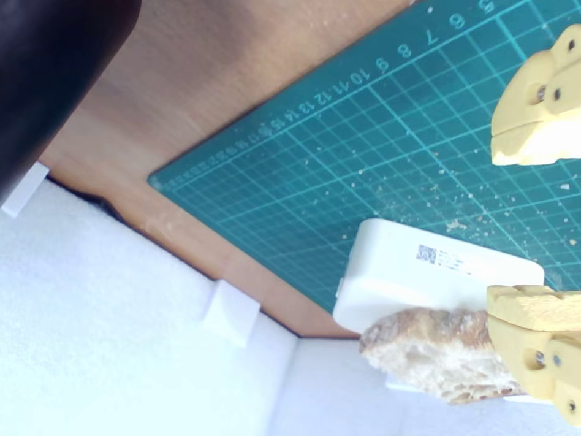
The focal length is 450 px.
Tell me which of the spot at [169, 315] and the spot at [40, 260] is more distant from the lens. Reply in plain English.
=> The spot at [169, 315] is deeper.
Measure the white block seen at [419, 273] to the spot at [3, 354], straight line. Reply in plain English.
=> approx 17.5 inches
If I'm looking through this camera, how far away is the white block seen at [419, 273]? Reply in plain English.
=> About 14.6 inches from the camera.
